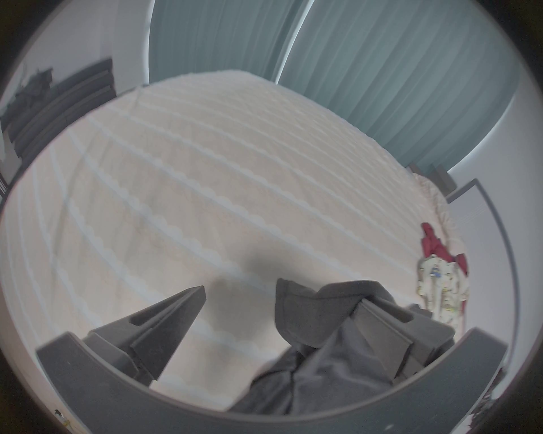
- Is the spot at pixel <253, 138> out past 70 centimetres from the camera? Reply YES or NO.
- NO.
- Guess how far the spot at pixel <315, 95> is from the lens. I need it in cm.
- The camera is 92 centimetres from the spot at pixel <315, 95>.
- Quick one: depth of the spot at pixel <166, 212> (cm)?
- Its depth is about 17 centimetres.
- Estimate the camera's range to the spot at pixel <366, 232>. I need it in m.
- 0.29 metres from the camera.
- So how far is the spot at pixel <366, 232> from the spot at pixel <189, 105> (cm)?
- Around 57 centimetres.
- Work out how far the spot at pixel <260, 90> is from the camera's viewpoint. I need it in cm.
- About 55 centimetres.
